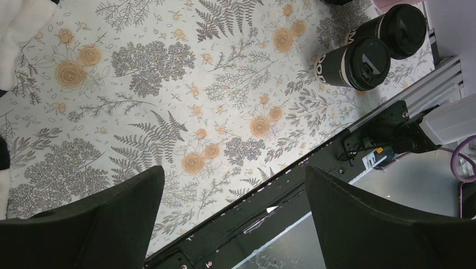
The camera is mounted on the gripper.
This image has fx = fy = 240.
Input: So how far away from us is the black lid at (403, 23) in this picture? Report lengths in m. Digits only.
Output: 0.401
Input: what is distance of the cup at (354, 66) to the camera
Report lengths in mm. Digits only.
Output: 384
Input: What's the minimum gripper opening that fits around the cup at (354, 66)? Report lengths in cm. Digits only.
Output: 8.0
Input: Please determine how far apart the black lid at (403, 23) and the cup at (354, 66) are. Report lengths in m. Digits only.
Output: 0.122
